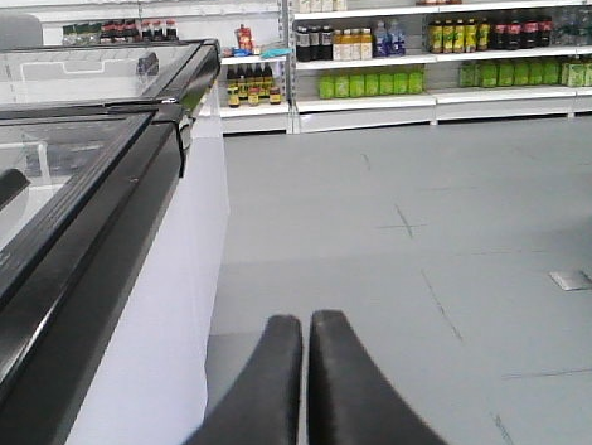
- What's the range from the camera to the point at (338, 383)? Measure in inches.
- 3.6 in
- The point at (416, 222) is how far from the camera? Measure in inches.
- 100.8 in
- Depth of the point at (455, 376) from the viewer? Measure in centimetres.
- 163.5 cm
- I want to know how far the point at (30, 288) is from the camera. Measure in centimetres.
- 41.7 cm
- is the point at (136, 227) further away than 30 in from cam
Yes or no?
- No
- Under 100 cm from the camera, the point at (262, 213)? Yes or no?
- No
